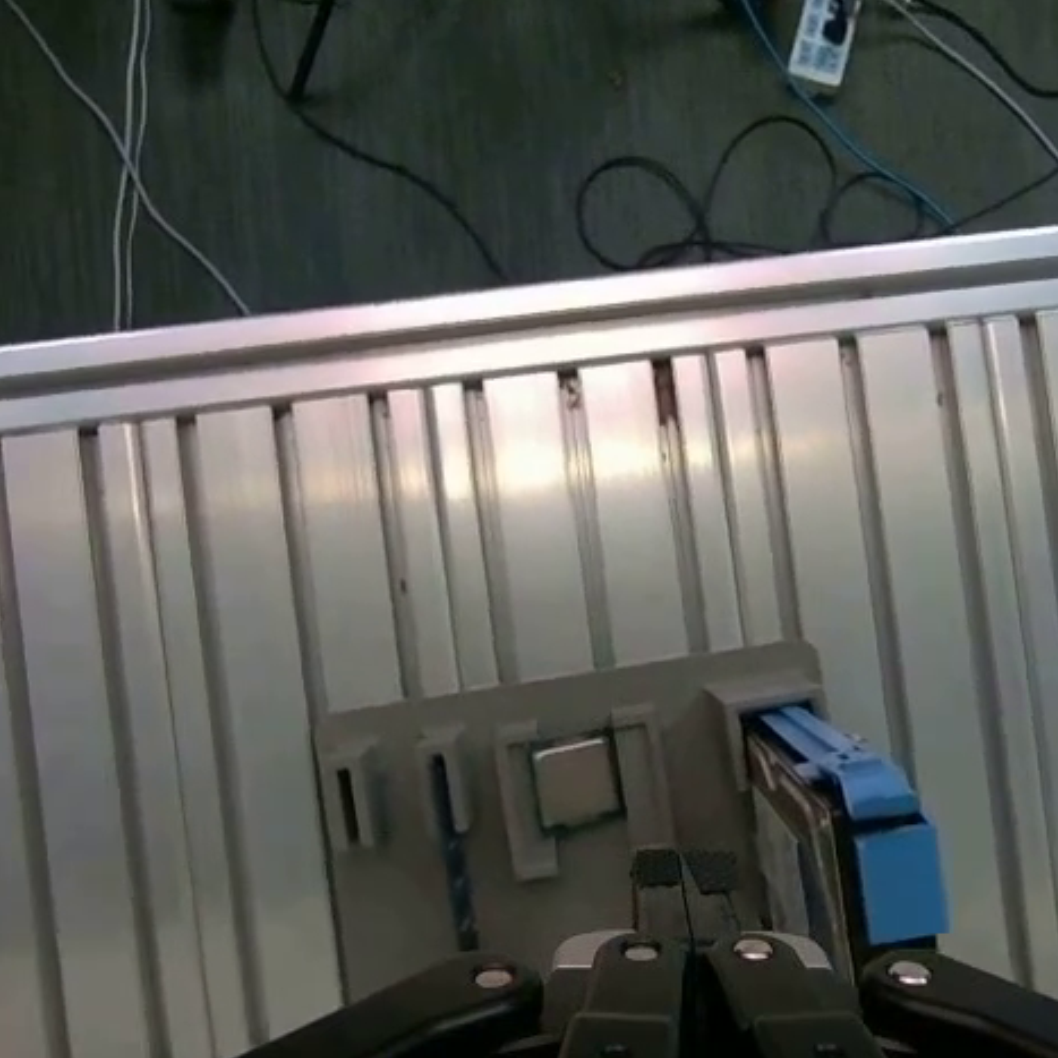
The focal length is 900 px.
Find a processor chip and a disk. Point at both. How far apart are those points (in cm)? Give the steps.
Processor chip: at (576, 780), depth ~ 35.5 cm
Disk: at (859, 837), depth ~ 21.7 cm
Offset in the image plane ~ 7.9 cm
Depth offset = 35.5 - 21.7 = 13.8 cm
Straight-line distance = sqrt(offset in the image plane**2 + depth offset**2) = sqrt(7.9**2 + 13.8**2) = 15.9 cm
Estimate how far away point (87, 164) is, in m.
1.21
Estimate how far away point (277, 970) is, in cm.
36.5
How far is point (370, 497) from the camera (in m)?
0.37
